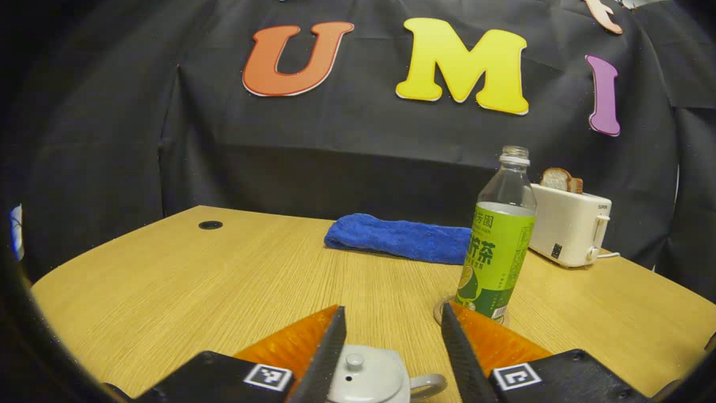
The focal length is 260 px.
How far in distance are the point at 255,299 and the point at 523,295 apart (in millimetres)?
328

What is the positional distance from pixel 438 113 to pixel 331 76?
274 mm

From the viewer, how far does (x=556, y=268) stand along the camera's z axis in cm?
32.9

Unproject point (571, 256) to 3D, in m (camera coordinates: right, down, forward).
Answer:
(0.365, 0.108, 0.316)

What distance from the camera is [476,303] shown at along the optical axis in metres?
0.191

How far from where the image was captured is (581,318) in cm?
17.9

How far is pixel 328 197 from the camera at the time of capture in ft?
1.878

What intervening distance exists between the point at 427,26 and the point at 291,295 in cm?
71.2

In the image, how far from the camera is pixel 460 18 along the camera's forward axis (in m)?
0.473

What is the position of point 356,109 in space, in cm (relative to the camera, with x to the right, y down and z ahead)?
(-0.8, -23.4, 53.9)

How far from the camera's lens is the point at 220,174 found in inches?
23.97

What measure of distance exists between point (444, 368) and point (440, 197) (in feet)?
1.425

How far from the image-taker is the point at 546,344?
15.6cm

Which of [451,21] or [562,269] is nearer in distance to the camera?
[562,269]

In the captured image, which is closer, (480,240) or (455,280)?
(480,240)

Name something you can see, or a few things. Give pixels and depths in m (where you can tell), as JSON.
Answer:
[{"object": "white toaster", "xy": [568, 228], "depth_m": 0.323}, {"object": "round coaster", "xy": [439, 309]}, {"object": "blue towel", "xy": [401, 238], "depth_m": 0.417}, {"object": "wooden bench", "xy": [201, 287], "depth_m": 0.246}, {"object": "water bottle", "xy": [500, 244]}, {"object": "teapot", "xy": [368, 394], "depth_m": 0.077}]

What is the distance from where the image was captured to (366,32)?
0.527 meters

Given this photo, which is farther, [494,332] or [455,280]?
[455,280]
